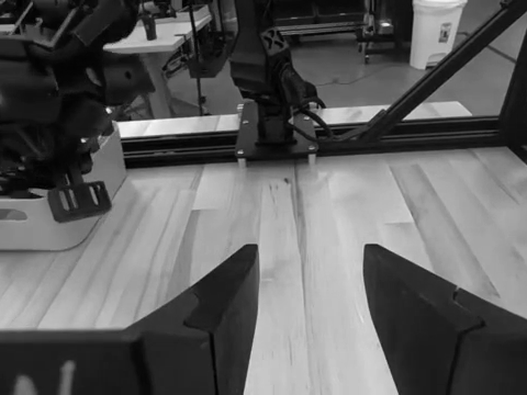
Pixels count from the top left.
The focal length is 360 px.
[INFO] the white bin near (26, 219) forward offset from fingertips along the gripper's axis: 25.4 cm
